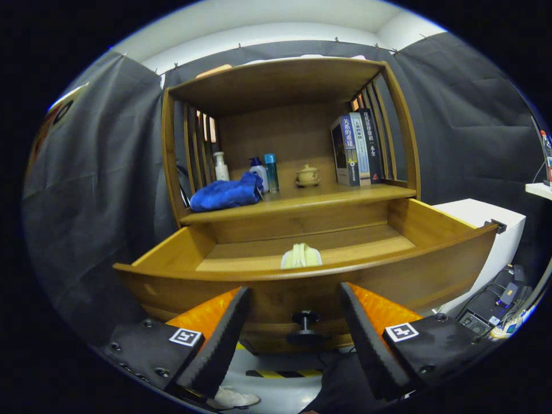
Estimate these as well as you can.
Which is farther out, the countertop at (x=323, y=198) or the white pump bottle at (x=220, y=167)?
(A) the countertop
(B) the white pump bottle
(B)
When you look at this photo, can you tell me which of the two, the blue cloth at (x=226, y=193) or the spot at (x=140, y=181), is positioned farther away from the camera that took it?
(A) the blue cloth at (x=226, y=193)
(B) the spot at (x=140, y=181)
(B)
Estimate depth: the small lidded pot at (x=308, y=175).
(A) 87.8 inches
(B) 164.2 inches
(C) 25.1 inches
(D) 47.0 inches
(C)
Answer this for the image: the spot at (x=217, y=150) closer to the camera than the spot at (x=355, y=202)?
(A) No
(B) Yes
(A)
